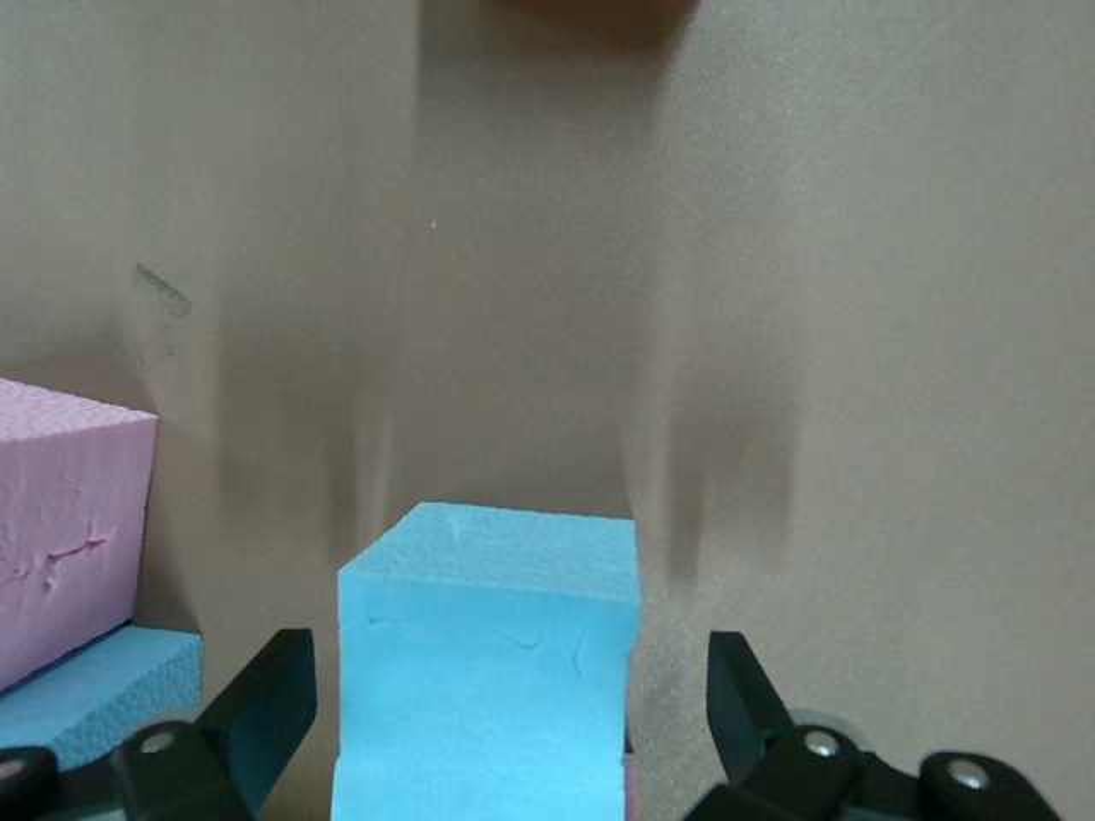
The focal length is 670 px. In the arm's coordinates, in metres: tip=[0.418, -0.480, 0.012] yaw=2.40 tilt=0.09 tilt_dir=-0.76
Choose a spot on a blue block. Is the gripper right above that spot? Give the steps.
Blue block: at (77, 708)
Spot straight below the gripper: (511, 668)
Offset right in the image ≈ -0.101 m
Offset up in the image ≈ -0.004 m
Image right, in the arm's axes = (cos(yaw), sin(yaw)) = (cos(2.40), sin(2.40)) = (-0.737, 0.675)
Image up, in the arm's axes = (-sin(yaw), cos(yaw)) = (-0.675, -0.737)
Move = offset right * image right + offset up * image up = -0.101 * (-0.737, 0.675) + (-0.004) * (-0.675, -0.737) = (0.077, -0.065) m
Goal = tip + move = (0.418, -0.480) + (0.077, -0.065) = (0.495, -0.545) m
Distance to move = sqrt(0.077^2 + (-0.065)^2) = 0.101 m
Lined up (within 0.02 m)? 0.101 >= 0.02, so no
